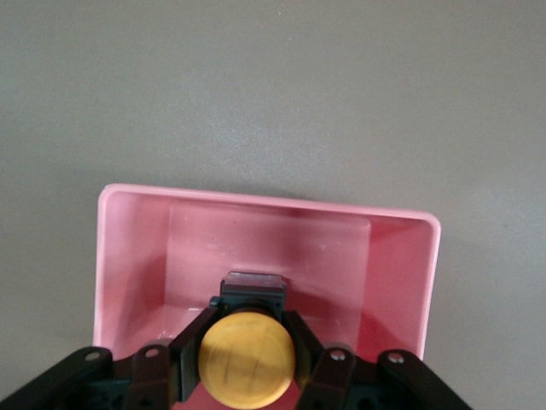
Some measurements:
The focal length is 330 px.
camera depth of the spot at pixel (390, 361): 106 millimetres.
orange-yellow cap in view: YES.
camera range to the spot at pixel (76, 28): 201 millimetres.
